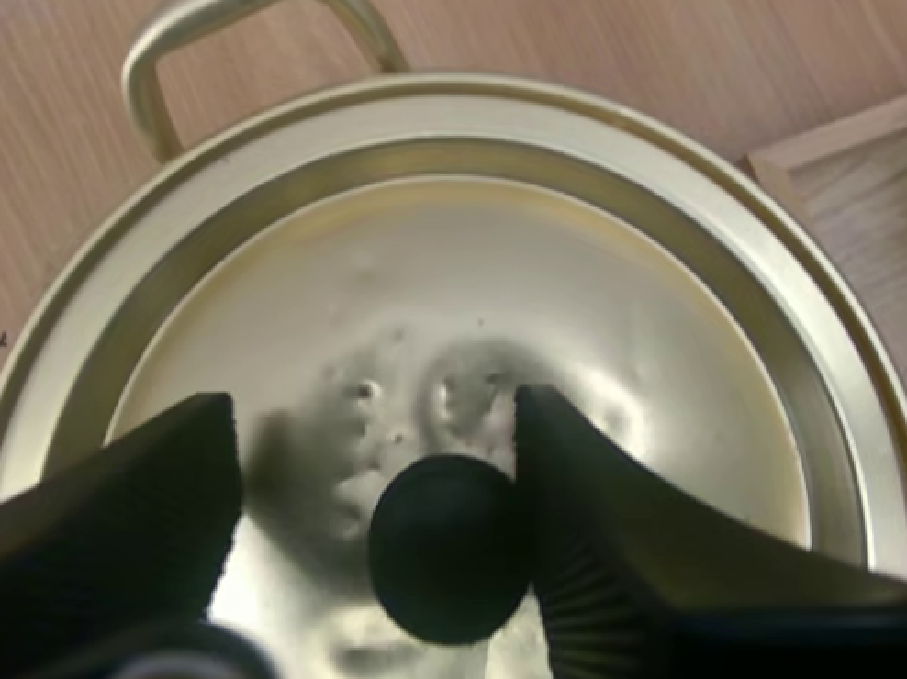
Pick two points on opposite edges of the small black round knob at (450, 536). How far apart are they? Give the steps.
True size ≈ 2.9 cm
Endpoints: (450, 456), (450, 645)
Size in the image = 645 - 456 = 189 px
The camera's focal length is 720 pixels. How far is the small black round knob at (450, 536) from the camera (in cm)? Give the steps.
Distance = focal length · true size / size in the image = 720 · 2.9 / 189 = 11.0 cm
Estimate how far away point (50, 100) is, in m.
0.22
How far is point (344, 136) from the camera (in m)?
0.14
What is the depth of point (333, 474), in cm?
12.8
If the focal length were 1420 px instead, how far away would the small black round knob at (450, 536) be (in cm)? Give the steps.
Distance = focal length · true size / size in the image = 1420 · 2.9 / 189 = 21.8 cm
